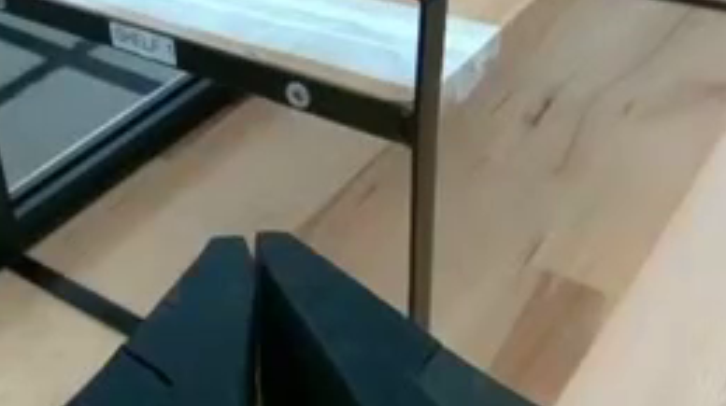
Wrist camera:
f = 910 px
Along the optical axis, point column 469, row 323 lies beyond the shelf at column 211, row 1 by 101 mm.
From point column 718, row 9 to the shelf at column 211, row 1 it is 406 mm.
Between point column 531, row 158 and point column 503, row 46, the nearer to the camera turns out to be point column 503, row 46.
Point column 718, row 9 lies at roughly 591 mm from the camera.
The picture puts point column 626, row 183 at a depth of 454 mm.
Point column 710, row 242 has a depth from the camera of 423 mm.
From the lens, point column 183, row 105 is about 486 mm away.
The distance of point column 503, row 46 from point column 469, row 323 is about 146 mm.
